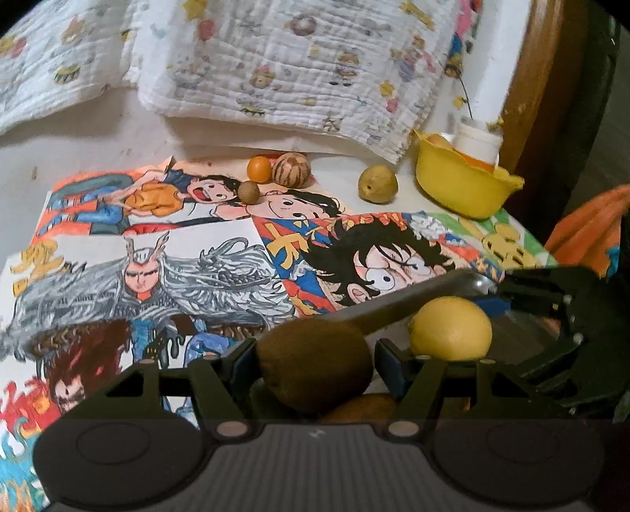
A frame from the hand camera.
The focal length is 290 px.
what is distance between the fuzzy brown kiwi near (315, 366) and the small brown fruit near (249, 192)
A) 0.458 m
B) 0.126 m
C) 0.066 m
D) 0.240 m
D
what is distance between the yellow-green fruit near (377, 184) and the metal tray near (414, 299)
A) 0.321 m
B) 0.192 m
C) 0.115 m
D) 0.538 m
B
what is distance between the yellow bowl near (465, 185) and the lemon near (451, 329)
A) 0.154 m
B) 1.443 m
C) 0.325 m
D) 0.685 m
C
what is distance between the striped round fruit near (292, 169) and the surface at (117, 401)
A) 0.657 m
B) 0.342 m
B
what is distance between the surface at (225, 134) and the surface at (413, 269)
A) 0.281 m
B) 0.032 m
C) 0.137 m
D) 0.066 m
A
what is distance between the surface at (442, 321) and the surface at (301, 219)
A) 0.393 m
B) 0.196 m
B
